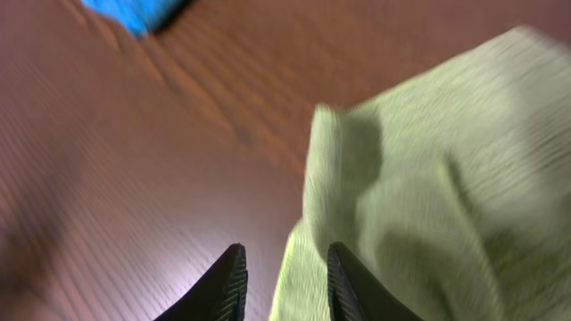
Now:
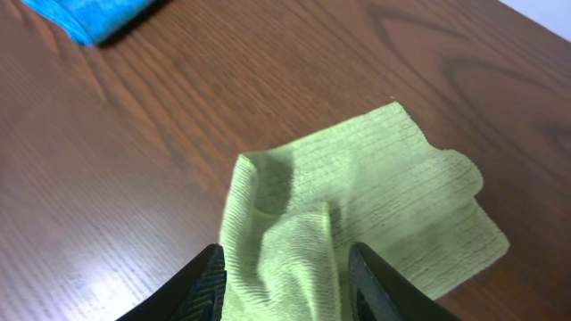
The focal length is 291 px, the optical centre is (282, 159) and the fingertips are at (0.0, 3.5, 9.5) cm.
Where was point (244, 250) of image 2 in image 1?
[335, 219]
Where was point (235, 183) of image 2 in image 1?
[317, 138]
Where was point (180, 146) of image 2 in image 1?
[243, 120]
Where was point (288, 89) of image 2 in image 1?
[358, 40]
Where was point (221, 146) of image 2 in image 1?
[289, 114]
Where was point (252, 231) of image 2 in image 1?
[342, 200]
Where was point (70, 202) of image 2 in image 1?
[142, 193]
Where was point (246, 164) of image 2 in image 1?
[325, 119]
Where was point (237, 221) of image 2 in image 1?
[323, 187]
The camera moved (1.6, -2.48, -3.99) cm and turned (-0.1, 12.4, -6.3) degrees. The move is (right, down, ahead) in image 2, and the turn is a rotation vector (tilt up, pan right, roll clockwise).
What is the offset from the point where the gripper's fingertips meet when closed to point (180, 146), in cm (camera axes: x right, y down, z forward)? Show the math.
Match in image 1: (243, 120)
Lens distortion: small
Without the rotation = (243, 120) rotated by (0.1, -12.4, 6.3) degrees = (181, 110)
Disparity in y = 110 − 146 = -36 px
Pixels from centre = 110 − 159 = -49 px
Depth = (focal length × move down − pixels from centre × move ahead) ÷ disparity = (291 × (-2.48) − (-49) × (-3.99)) ÷ (-36) = (-721.68 − 195.51) ÷ (-36) = -917.19 ÷ (-36) = 25.5 cm
Right of the camera = (x − centre x) × depth ÷ focal length = (180 − 282) × 25.5 ÷ 291 = -8.9 cm
Down from the camera = (y − centre y) × depth ÷ focal length = (146 − 159) × 25.5 ÷ 291 = -1.1 cm
Offset = (right, down, depth) − fingertips = (-8.9, -1.1, 25.5) − (0.0, 3.5, 9.5) = (-8.9, -4.6, 16.0) cm
If I closed now, would that point be between the fingertips? no
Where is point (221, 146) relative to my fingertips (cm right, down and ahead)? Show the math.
Match in image 1: (289, 114)
Lens distortion: small
Without the rotation = (289, 114) rotated by (0.1, -12.4, 6.3) degrees = (231, 110)
Disparity in y = 110 − 146 = -36 px
Pixels from centre = 110 − 159 = -49 px
Depth = (focal length × move down − pixels from centre × move ahead) ÷ disparity = (291 × (-2.48) − (-49) × (-3.99)) ÷ (-36) = (-721.68 − 195.51) ÷ (-36) = -917.19 ÷ (-36) = 25.5 cm
Right of the camera = (x − centre x) × depth ÷ focal length = (221 − 282) × 25.5 ÷ 291 = -5.3 cm
Down from the camera = (y − centre y) × depth ÷ focal length = (146 − 159) × 25.5 ÷ 291 = -1.1 cm
Offset = (right, down, depth) − fingertips = (-5.3, -1.1, 25.5) − (0.0, 3.5, 9.5) = (-5.3, -4.6, 16.0) cm
If I closed now, would that point be between the fingertips? no
